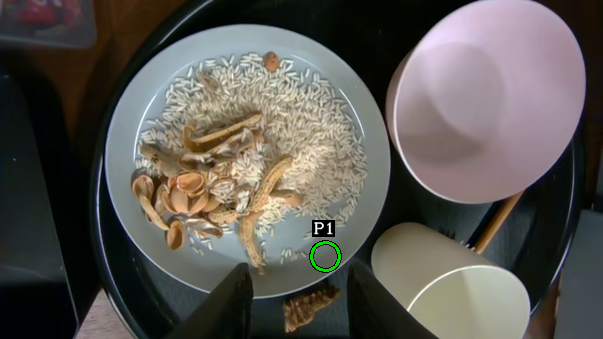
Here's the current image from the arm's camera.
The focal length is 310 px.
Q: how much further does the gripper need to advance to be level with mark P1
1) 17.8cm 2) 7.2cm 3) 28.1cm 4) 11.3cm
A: 4
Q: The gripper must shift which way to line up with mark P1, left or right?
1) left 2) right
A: 2
